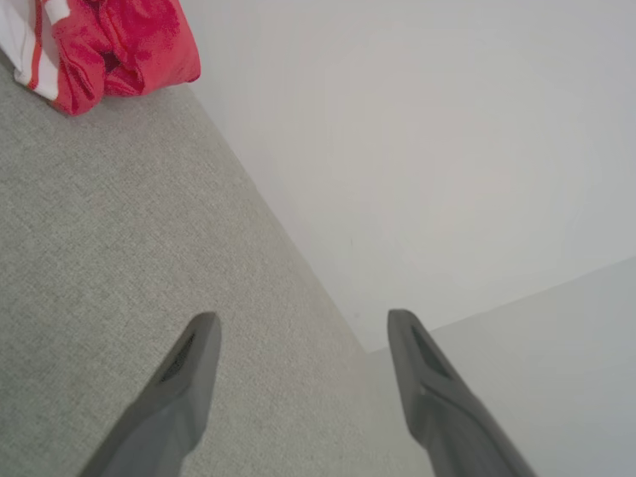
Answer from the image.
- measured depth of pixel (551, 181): 61 centimeters
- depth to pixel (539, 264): 69 centimeters
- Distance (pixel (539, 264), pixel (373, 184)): 31 centimeters
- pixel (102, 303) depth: 19 centimeters
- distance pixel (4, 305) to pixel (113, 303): 5 centimeters
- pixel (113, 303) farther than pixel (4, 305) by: 4 centimeters
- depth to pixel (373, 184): 64 centimeters
